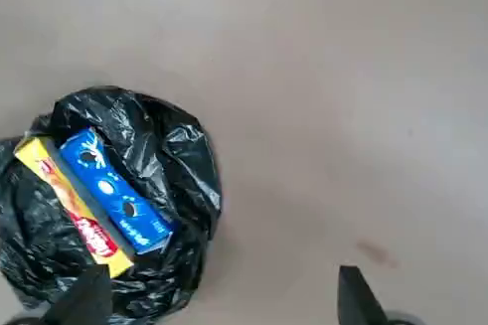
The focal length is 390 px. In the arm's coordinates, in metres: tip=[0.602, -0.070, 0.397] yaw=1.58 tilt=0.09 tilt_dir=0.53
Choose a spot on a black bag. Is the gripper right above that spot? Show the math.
Black bag: pixel (167, 142)
Spot straight below the gripper: (233, 125)
Error right in the image ≈ -0.085 m
Error up in the image ≈ -0.014 m
Image right, in the arm's axes = (cos(yaw), sin(yaw)) = (cos(1.58), sin(1.58)) = (-0.009, 1.000)
Image up, in the arm's axes = (-sin(yaw), cos(yaw)) = (-1.000, -0.009)
Move = error right × image right + error up × image up = -0.085 × (-0.009, 1.000) + (-0.014) × (-1.000, -0.009) = (0.015, -0.085) m
Target = tip + move = (0.602, -0.070) + (0.015, -0.085) = (0.617, -0.155) m
Distance to move = √(0.015² + (-0.085)²) = 0.086 m
Lined up (within 0.02 m)? 0.086 ≥ 0.02, so no
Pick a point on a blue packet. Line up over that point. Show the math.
Blue packet: pixel (116, 190)
Spot straight below the gripper: (233, 125)
Error right in the image ≈ -0.153 m
Error up in the image ≈ -0.074 m
Image right, in the arm's axes = (cos(yaw), sin(yaw)) = (cos(1.58), sin(1.58)) = (-0.009, 1.000)
Image up, in the arm's axes = (-sin(yaw), cos(yaw)) = (-1.000, -0.009)
Move = error right × image right + error up × image up = -0.153 × (-0.009, 1.000) + (-0.074) × (-1.000, -0.009) = (0.075, -0.152) m
Target = tip + move = (0.602, -0.070) + (0.075, -0.152) = (0.677, -0.222) m
Distance to move = √(0.075² + (-0.152)²) = 0.169 m
Lined up to begin with (within 0.02 m)? 0.169 ≥ 0.02, so no
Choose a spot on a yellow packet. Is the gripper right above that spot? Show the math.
Yellow packet: pixel (76, 207)
Spot straight below the gripper: (233, 125)
Error right in the image ≈ -0.194 m
Error up in the image ≈ -0.084 m
Image right, in the arm's axes = (cos(yaw), sin(yaw)) = (cos(1.58), sin(1.58)) = (-0.009, 1.000)
Image up, in the arm's axes = (-sin(yaw), cos(yaw)) = (-1.000, -0.009)
Move = error right × image right + error up × image up = -0.194 × (-0.009, 1.000) + (-0.084) × (-1.000, -0.009) = (0.086, -0.193) m
Target = tip + move = (0.602, -0.070) + (0.086, -0.193) = (0.688, -0.263) m
Distance to move = √(0.086² + (-0.193)²) = 0.211 m
Lined up (within 0.02 m)? 0.211 ≥ 0.02, so no
